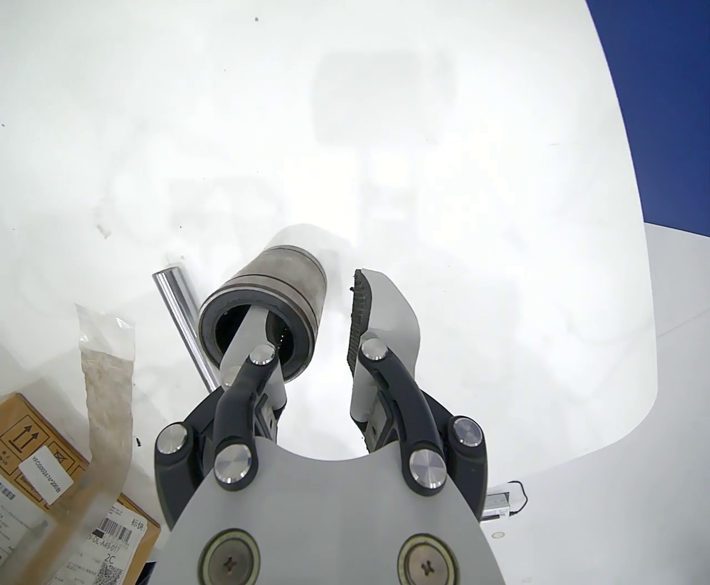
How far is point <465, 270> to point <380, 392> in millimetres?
117
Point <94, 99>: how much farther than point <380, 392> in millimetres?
61
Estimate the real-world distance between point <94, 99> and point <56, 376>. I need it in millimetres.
233
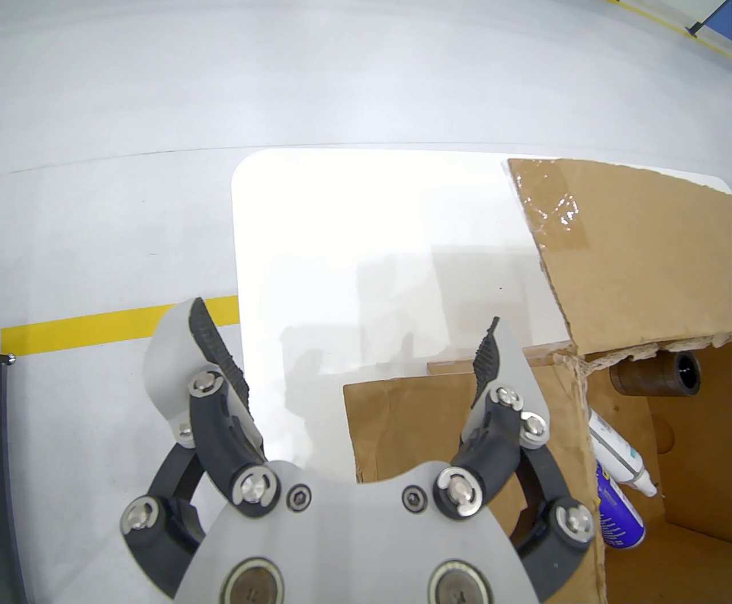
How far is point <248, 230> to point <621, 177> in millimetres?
301
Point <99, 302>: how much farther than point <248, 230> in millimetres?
537
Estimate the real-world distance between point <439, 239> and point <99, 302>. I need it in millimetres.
1021
